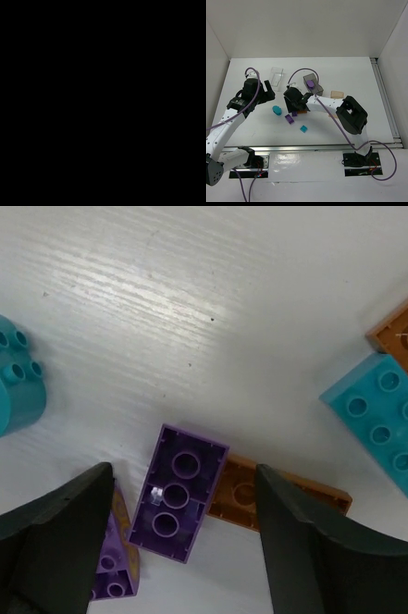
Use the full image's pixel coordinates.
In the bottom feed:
Measured side to side, is the purple brick at (177, 504) larger than 5 centimeters? (yes/no)
Answer:
no
For this image, determine the depth of the purple brick at (177, 504). No need to be exact. Answer in a sentence.
Answer:
I'd say 17 centimeters.
